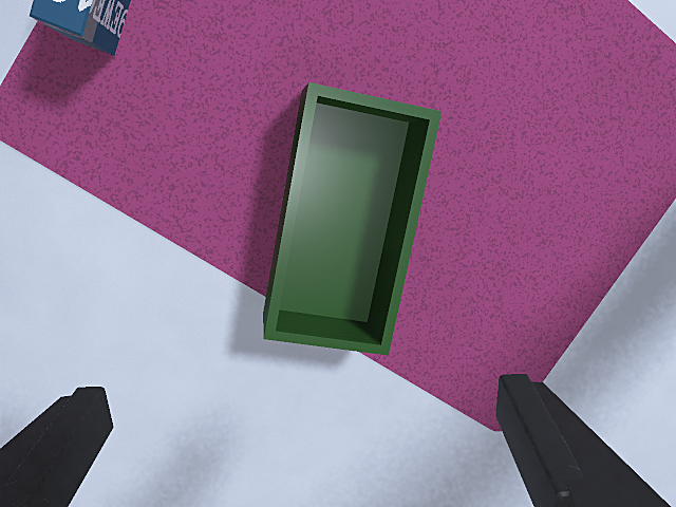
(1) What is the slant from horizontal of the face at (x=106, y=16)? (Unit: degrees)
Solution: About 90 deg.
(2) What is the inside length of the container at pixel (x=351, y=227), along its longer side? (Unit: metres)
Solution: About 0.100 m.
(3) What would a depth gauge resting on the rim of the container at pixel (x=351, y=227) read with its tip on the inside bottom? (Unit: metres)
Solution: About 0.032 m.
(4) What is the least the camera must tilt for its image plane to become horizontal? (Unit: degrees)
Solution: About 14 deg.
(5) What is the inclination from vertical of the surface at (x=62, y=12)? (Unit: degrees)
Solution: About 90 deg.
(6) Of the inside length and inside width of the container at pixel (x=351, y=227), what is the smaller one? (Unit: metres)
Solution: About 0.048 m.
